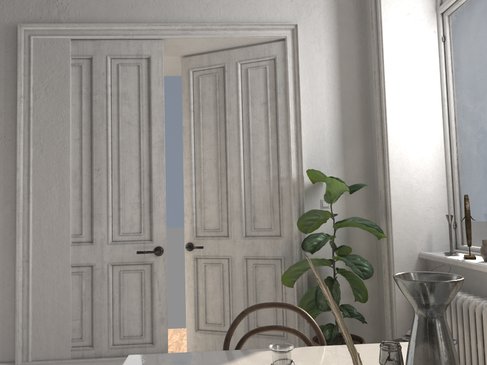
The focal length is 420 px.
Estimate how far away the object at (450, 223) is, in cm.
300.6
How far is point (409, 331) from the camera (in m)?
2.30
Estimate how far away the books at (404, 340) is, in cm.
232.4
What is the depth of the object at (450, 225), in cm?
312.6
